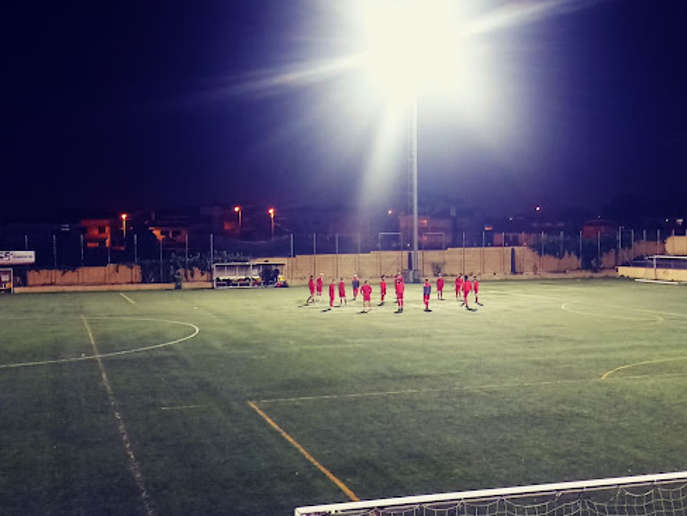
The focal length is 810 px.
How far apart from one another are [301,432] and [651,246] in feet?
167

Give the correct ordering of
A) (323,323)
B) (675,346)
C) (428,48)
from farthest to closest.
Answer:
(428,48), (323,323), (675,346)

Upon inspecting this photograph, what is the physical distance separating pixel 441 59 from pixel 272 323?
1941cm

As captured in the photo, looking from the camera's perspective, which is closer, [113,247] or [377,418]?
[377,418]

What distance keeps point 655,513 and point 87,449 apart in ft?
25.7

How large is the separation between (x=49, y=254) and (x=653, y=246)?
134ft

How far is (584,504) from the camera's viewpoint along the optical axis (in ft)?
30.0

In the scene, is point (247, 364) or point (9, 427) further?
point (247, 364)

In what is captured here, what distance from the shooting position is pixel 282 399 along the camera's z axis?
15465mm

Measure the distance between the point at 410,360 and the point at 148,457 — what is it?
9.37m

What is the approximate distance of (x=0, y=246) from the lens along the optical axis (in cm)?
5007

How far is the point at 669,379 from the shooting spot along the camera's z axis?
16825 millimetres

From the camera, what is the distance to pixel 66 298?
41.8 meters

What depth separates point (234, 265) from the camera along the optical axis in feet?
159

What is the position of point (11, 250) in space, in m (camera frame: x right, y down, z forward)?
(-18.92, -0.43, 47.14)

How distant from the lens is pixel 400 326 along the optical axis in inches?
1062

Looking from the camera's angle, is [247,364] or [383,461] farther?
[247,364]

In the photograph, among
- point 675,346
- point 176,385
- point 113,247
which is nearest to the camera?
point 176,385

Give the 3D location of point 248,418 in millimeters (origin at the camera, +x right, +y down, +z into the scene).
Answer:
(-1626, 2741, 13950)

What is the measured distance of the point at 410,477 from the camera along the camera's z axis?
1032 centimetres

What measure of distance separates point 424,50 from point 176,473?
34206 millimetres

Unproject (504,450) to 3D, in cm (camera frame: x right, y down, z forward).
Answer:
(231, 275, 1151)

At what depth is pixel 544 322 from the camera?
27712mm
